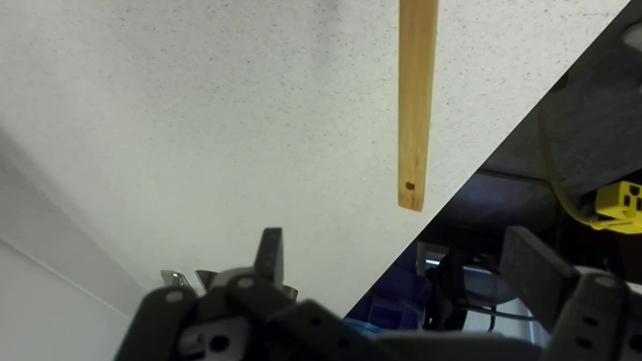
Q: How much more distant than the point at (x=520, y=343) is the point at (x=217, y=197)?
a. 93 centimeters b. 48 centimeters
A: b
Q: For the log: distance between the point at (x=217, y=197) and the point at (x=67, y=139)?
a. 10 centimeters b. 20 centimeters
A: b
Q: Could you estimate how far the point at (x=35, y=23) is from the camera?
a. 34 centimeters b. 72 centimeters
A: a
